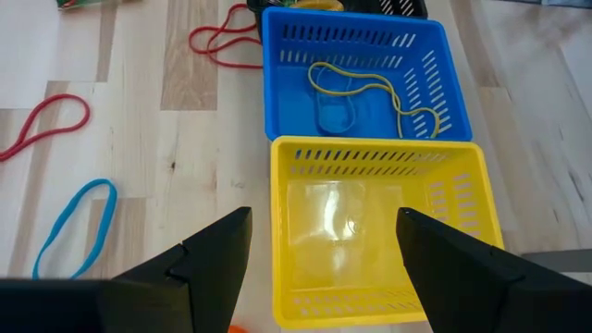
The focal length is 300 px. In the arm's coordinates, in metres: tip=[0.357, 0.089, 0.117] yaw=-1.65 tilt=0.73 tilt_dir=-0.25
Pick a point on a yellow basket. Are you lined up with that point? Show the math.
Yellow basket: pixel (346, 179)
Where the gripper would land, going straight down: (286, 250)
Error right in the picture ≈ 0.050 m
Error up in the picture ≈ 0.058 m
Picture right, in the arm's axes = (cos(yaw), sin(yaw)) = (cos(-1.65), sin(-1.65)) = (-0.079, -0.997)
Picture up, in the arm's axes = (-sin(yaw), cos(yaw)) = (0.997, -0.079)
Move = error right × picture right + error up × picture up = 0.050 × (-0.079, -0.997) + 0.058 × (0.997, -0.079) = (0.054, -0.054) m
New position = tip + move = (0.357, 0.089) + (0.054, -0.054) = (0.411, 0.035) m
Length of the move = √(0.054² + (-0.054)²) = 0.076 m
Lined up (within 0.02 m)? 0.076 ≥ 0.02, so no
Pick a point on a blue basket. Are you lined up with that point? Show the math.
Blue basket: pixel (393, 46)
Where the gripper would land, going straight down: (286, 250)
Error right in the picture ≈ 0.091 m
Error up in the picture ≈ 0.177 m
Picture right, in the arm's axes = (cos(yaw), sin(yaw)) = (cos(-1.65), sin(-1.65)) = (-0.079, -0.997)
Picture up, in the arm's axes = (-sin(yaw), cos(yaw)) = (0.997, -0.079)
Move = error right × picture right + error up × picture up = 0.091 × (-0.079, -0.997) + 0.177 × (0.997, -0.079) = (0.169, -0.105) m
New position = tip + move = (0.357, 0.089) + (0.169, -0.105) = (0.526, -0.016) m
Length of the move = √(0.169² + (-0.105)²) = 0.199 m
Lined up (within 0.02 m)? 0.199 ≥ 0.02, so no
